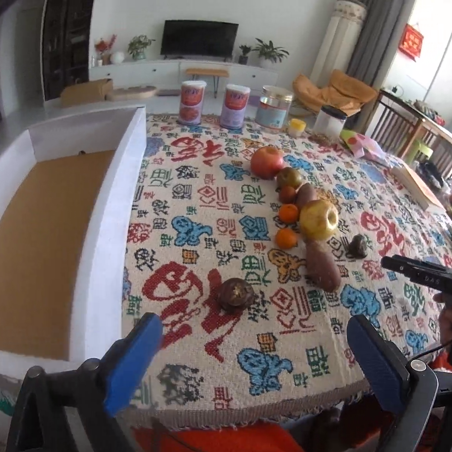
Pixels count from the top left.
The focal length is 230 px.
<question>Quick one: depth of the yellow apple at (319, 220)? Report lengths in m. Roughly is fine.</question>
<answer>About 0.33 m.</answer>
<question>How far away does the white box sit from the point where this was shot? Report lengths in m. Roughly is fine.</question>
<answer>About 0.28 m.</answer>
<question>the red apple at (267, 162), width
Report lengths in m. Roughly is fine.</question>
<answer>About 0.06 m.</answer>
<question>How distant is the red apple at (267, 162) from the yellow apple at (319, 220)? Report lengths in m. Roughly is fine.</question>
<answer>About 0.16 m.</answer>
